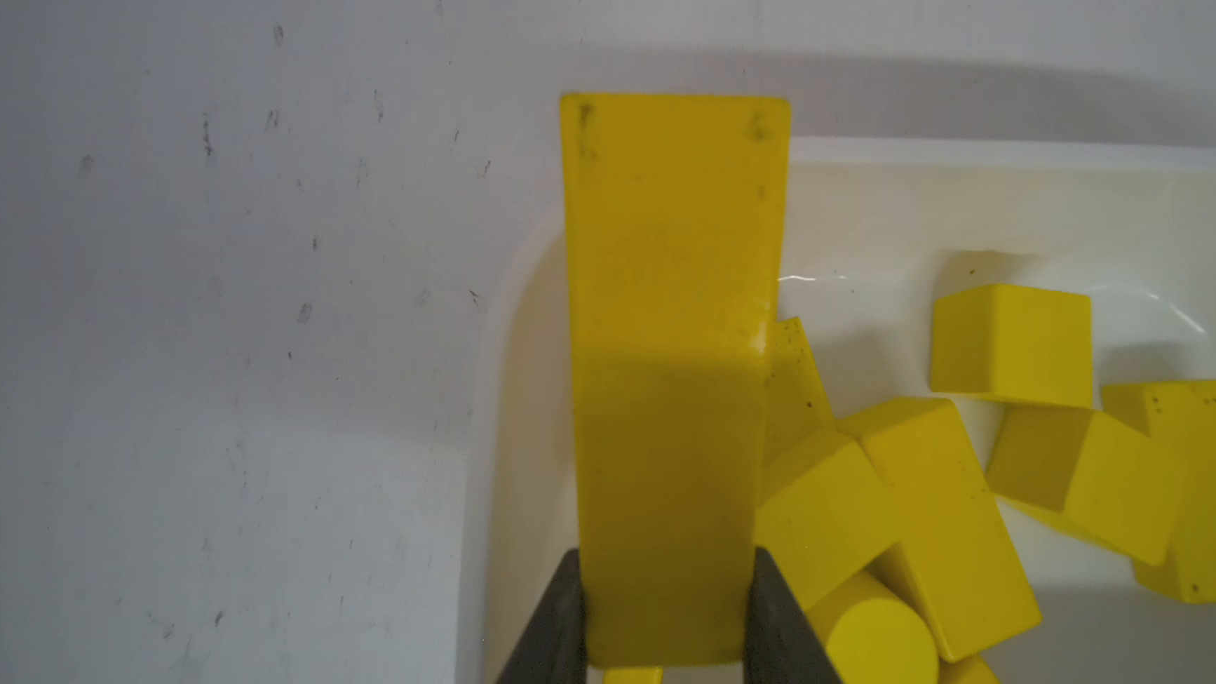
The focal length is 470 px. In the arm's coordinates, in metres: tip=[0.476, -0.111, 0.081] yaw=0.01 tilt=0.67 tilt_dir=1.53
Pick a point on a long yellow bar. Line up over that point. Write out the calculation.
Long yellow bar: at (672, 280)
Going straight down, the gripper lands at: (639, 557)
Error right in the image ≈ 0.004 m
Error up in the image ≈ 0.046 m
Image right, in the arm's axes = (cos(yaw), sin(yaw)) = (cos(0.01), sin(0.01)) = (1.000, 0.010)
Image up, in the arm's axes = (-sin(yaw), cos(yaw)) = (-0.010, 1.000)
Move = error right · image right + error up · image up = 0.004 · (1.000, 0.010) + 0.046 · (-0.010, 1.000) = (0.004, 0.046) m
Goal = tip + move = (0.476, -0.111) + (0.004, 0.046) = (0.480, -0.065) m
Length of the move = √(0.004² + 0.046²) = 0.046 m
Already lined up (within 0.02 m)? 0.046 ≥ 0.02, so no
